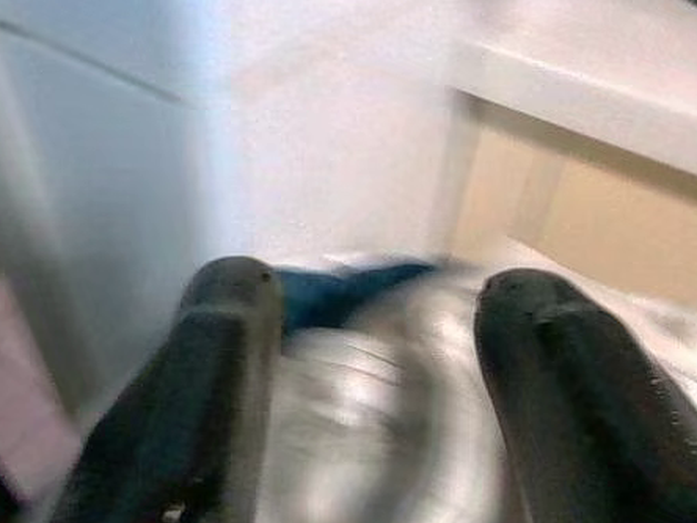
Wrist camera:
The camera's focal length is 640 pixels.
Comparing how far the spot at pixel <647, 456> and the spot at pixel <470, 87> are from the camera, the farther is the spot at pixel <470, 87>.
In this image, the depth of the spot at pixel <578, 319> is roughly 7.9 cm.
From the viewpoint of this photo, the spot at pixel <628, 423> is 6.5 cm away.
